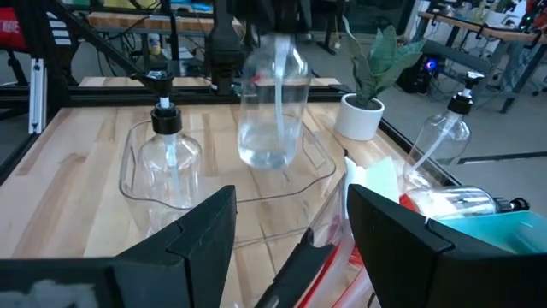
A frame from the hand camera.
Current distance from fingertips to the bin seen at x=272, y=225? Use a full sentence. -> Right now, the bin seen at x=272, y=225 is 30.6 centimetres from the gripper tips.
